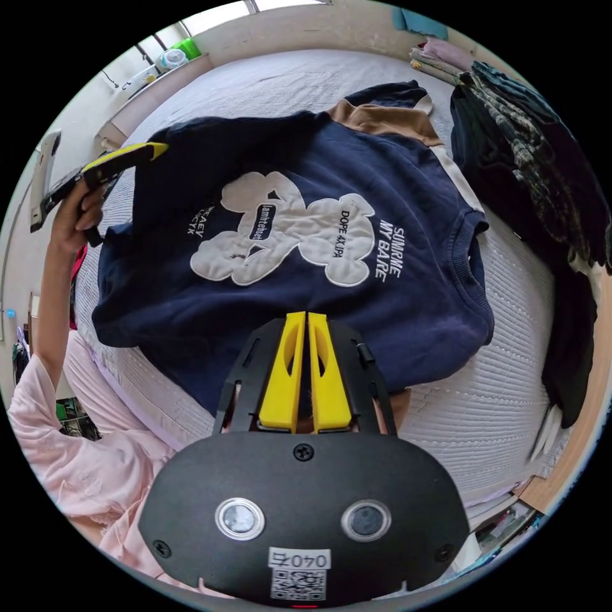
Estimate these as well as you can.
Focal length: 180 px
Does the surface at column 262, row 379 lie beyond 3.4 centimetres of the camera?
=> yes
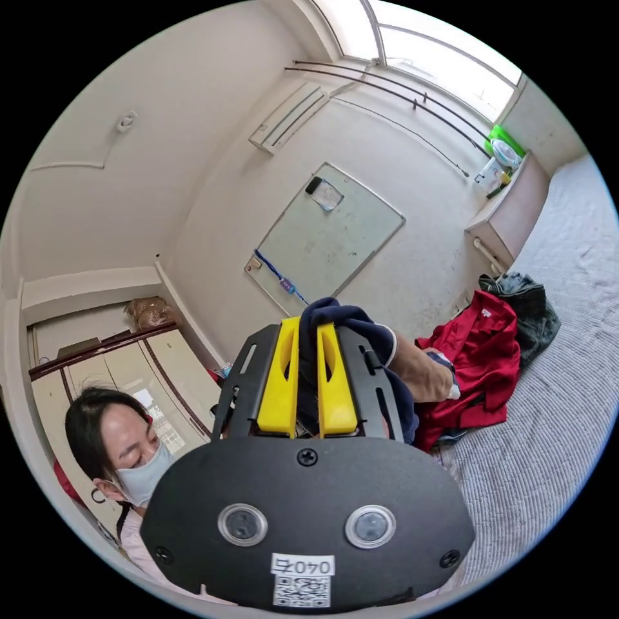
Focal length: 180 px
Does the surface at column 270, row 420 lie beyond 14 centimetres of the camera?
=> no
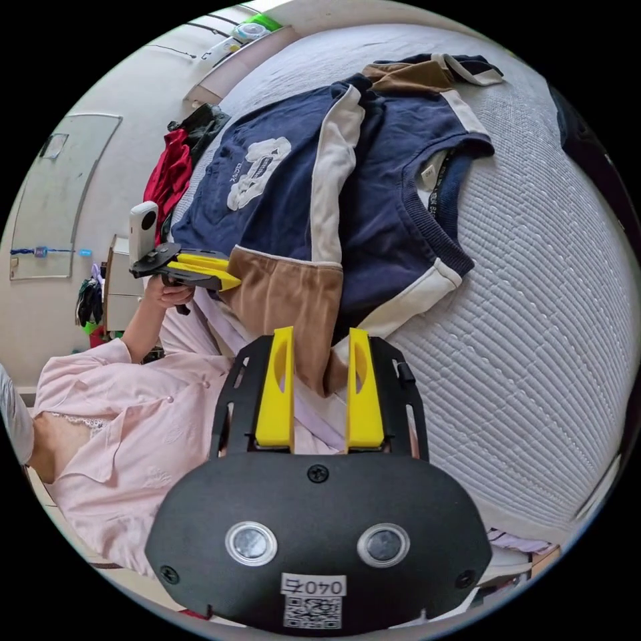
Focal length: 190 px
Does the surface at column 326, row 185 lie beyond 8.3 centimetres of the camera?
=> yes
